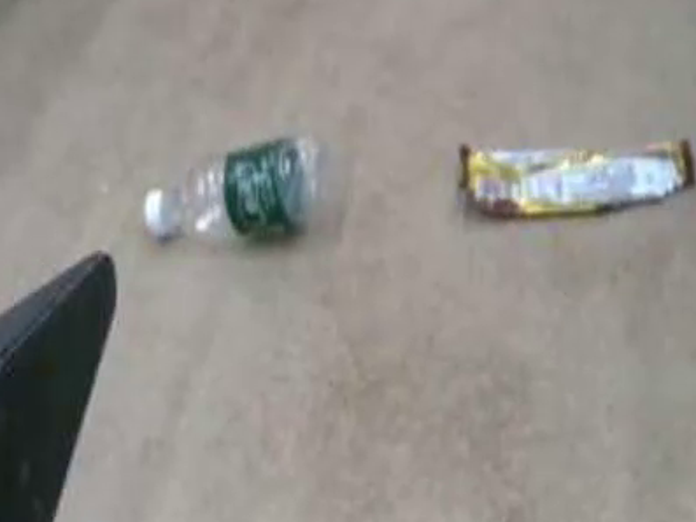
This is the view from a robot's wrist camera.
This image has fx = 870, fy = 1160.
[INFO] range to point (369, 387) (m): 0.657
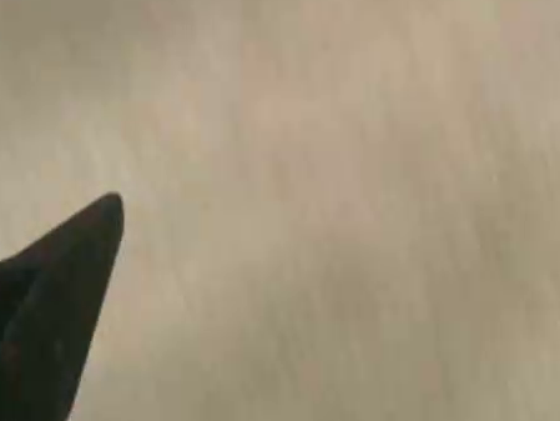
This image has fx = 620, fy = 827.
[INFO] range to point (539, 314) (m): 0.284
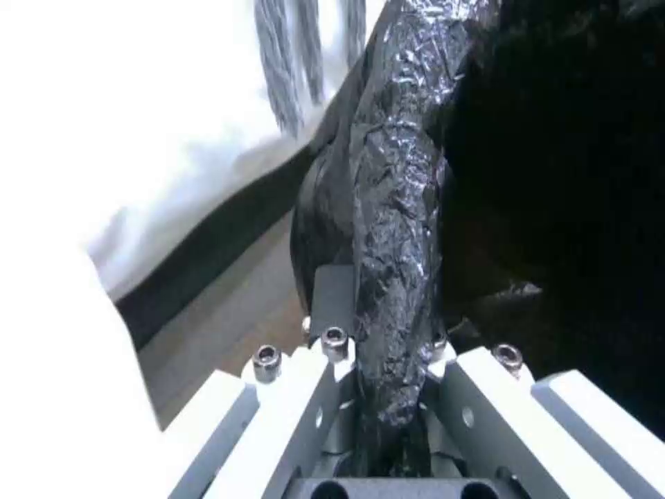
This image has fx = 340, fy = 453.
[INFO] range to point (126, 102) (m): 0.179
